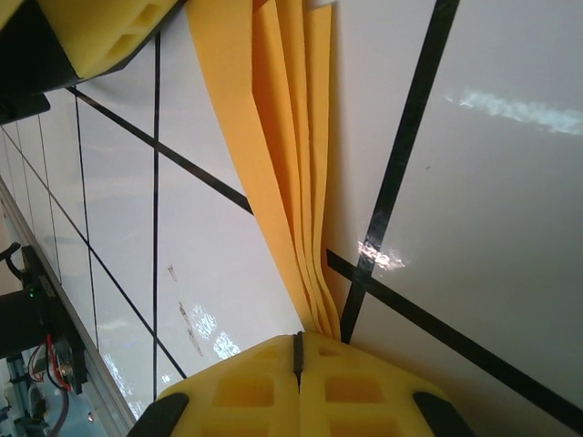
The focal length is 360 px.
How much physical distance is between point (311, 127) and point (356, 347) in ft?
0.17

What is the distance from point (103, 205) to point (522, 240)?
0.674ft

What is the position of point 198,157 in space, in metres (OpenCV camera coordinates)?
(-0.031, -0.021, 0.120)

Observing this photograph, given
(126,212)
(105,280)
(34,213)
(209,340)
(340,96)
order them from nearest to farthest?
(340,96)
(209,340)
(126,212)
(105,280)
(34,213)

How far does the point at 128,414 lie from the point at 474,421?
256mm

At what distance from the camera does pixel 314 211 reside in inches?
3.23

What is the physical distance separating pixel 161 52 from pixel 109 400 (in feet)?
0.91

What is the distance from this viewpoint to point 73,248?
28.0 centimetres

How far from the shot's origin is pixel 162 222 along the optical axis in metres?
0.15

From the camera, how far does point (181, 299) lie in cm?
15.1

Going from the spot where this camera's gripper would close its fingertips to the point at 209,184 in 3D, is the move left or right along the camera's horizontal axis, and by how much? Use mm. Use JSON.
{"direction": "left", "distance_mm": 29}

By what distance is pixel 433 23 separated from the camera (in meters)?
0.06

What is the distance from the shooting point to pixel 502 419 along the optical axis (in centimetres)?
6.3

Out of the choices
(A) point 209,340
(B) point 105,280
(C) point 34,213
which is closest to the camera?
(A) point 209,340

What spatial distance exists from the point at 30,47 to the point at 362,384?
0.372ft

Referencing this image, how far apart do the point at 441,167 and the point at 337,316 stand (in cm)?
4.3

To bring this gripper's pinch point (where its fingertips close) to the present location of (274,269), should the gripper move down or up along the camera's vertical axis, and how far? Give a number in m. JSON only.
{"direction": "up", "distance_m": 0.021}

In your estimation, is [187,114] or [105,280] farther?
[105,280]

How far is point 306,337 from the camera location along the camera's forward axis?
0.09 metres

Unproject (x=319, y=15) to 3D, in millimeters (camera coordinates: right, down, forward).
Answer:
(6, -42, 72)

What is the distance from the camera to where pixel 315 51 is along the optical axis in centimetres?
7.4

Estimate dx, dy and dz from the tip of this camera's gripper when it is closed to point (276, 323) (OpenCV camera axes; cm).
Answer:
(-0.6, -0.4, 1.4)

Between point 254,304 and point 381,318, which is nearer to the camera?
point 381,318

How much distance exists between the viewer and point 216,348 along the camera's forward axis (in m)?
0.14

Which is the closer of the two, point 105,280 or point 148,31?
point 148,31

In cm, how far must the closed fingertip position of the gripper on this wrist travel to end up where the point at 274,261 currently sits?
2.5

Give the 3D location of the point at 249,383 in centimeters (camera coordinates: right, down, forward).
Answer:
(-0.8, 3.2, 7.1)
